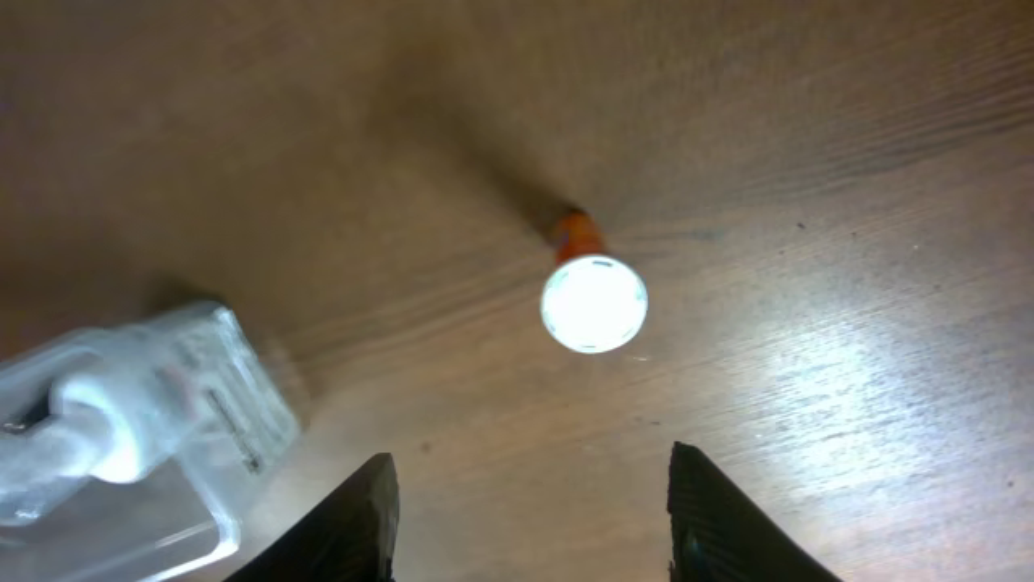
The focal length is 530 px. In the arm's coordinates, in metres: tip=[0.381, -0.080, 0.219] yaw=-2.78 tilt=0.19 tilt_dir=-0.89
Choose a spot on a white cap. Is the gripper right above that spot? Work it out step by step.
White cap: at (593, 293)
Where the gripper would land: (537, 254)
Error right in the picture ≈ 0.022 m
Error up in the picture ≈ 0.012 m, after correcting for the viewing angle (in raw pixels, the point is below the landing spot)
Picture right, in the arm's axes = (cos(yaw), sin(yaw)) = (cos(-2.78), sin(-2.78)) = (-0.935, -0.354)
Picture up, in the arm's axes = (-sin(yaw), cos(yaw)) = (0.354, -0.935)
Move = error right * picture right + error up * picture up = 0.022 * (-0.935, -0.354) + 0.012 * (0.354, -0.935) = (-0.016, -0.019) m
Target = tip + move = (0.381, -0.080) + (-0.016, -0.019) = (0.365, -0.099) m
Length of the move = sqrt((-0.016)^2 + (-0.019)^2) = 0.025 m
Lined up (within 0.02 m)? 0.025 >= 0.02, so no
